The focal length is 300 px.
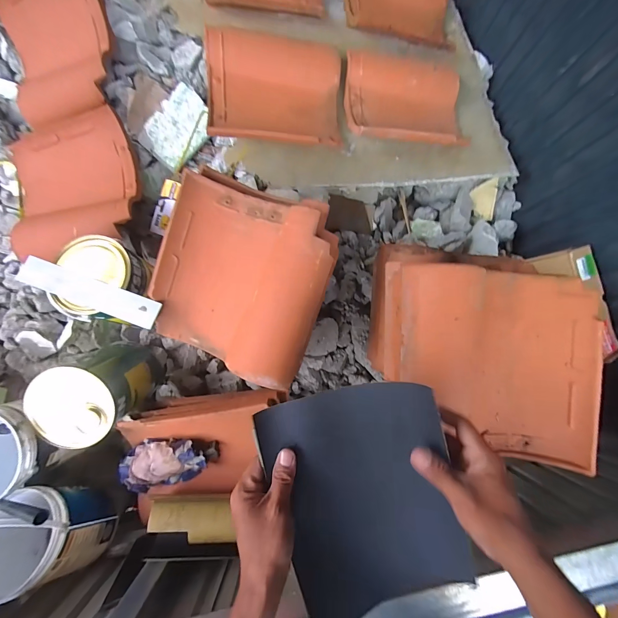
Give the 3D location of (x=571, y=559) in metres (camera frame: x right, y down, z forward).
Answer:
(0.362, 0.346, 0.411)

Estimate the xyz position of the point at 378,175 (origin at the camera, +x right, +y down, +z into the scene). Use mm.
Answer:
(181, -345, 770)

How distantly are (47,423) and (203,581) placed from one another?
0.424 metres

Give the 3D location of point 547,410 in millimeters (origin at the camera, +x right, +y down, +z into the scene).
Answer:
(406, 174, 508)

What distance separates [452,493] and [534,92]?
1.034 meters

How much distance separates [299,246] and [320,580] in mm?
462

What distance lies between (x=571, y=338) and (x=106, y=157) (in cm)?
104.7

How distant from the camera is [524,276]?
1.706 feet

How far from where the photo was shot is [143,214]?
84.2 cm

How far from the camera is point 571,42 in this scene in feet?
2.276

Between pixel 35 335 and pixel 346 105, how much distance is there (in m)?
0.974

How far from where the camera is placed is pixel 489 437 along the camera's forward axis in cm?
51.5

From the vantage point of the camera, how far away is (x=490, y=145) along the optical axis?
2.688 feet

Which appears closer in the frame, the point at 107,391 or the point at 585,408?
the point at 585,408

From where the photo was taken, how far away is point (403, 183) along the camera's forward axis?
77.4 cm

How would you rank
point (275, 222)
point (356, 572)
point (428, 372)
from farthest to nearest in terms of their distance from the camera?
point (275, 222) > point (428, 372) > point (356, 572)

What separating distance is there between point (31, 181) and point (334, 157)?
75.7cm

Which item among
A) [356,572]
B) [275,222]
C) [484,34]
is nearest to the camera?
[356,572]

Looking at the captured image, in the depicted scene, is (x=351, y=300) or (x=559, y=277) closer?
(x=559, y=277)

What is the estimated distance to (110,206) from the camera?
2.358ft

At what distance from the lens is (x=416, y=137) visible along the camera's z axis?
705mm

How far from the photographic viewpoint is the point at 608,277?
753mm

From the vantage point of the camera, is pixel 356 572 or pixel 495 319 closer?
pixel 356 572
